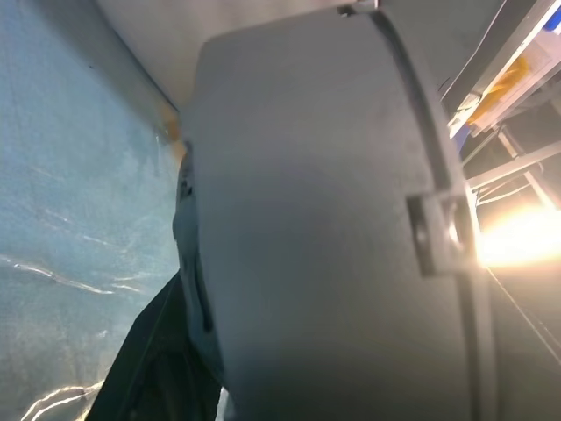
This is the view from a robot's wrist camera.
From where the picture was taken, the grey housing wall @ (x=325, y=219) is about 5.8 centimetres away.
Point (x=76, y=167) appears at a camera distance of 25.6 centimetres.
The distance from the camera to point (x=51, y=312) is 16.7 centimetres.
Looking at point (x=412, y=156) and point (x=65, y=44), what sits nearer the lens is point (x=412, y=156).
